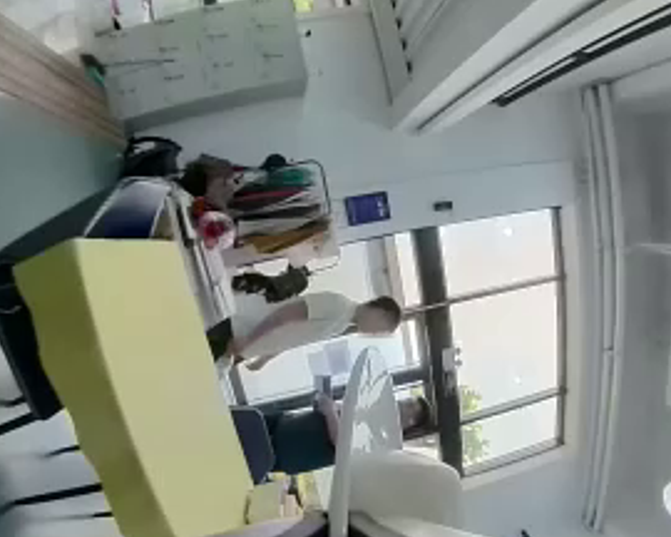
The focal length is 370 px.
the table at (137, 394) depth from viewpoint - 64.8cm
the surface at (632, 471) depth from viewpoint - 425.2cm
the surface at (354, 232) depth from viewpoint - 382.9cm
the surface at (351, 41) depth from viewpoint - 366.6cm
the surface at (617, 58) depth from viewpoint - 295.1cm
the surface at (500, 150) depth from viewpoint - 396.1cm
